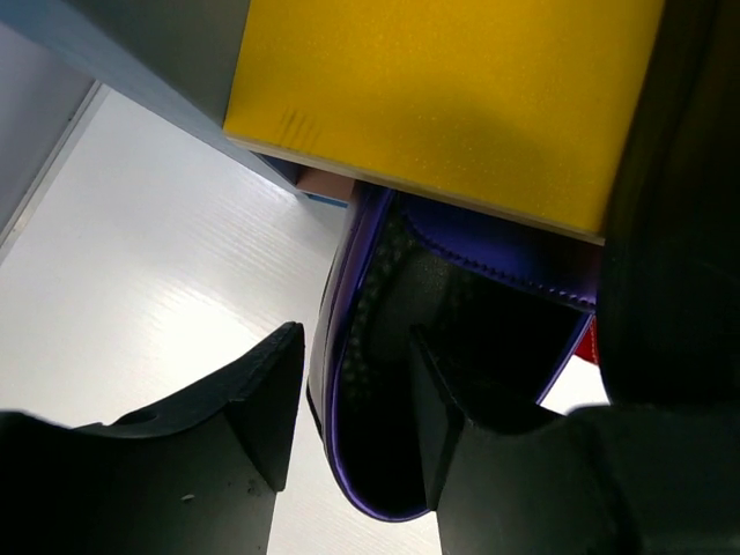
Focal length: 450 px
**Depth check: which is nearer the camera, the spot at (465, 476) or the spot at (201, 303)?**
The spot at (465, 476)

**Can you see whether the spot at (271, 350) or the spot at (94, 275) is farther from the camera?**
The spot at (94, 275)

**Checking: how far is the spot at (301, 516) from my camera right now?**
About 36.6 cm

